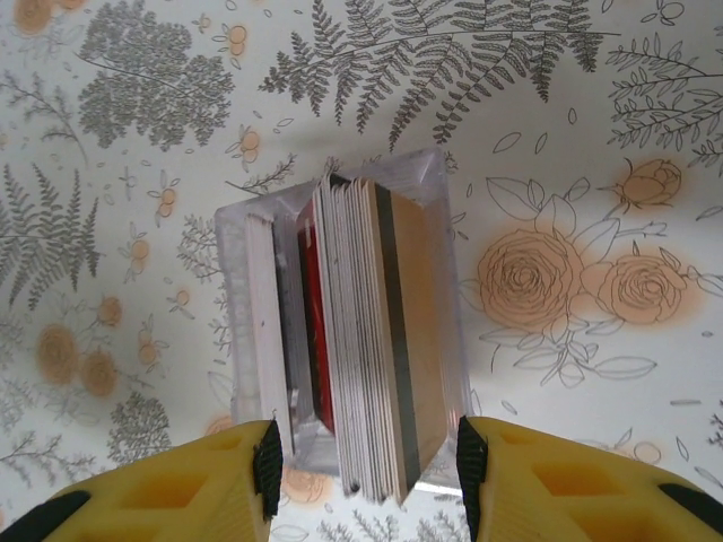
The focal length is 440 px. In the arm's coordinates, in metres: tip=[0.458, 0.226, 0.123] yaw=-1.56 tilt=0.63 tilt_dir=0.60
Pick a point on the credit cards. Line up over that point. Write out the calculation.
Credit cards: pixel (364, 339)
Where the gripper would land: (405, 410)
Error right in the image ≈ -0.010 m
Error up in the image ≈ 0.019 m
Image right, in the arm's axes = (cos(yaw), sin(yaw)) = (cos(-1.56), sin(-1.56)) = (0.011, -1.000)
Image up, in the arm's axes = (-sin(yaw), cos(yaw)) = (1.000, 0.011)
Move = error right × image right + error up × image up = -0.010 × (0.011, -1.000) + 0.019 × (1.000, 0.011) = (0.019, 0.010) m
New position = tip + move = (0.458, 0.226) + (0.019, 0.010) = (0.477, 0.236) m
Length of the move = √(0.019² + 0.010²) = 0.021 m
Lined up to begin with (within 0.02 m)? 0.021 ≥ 0.02, so no
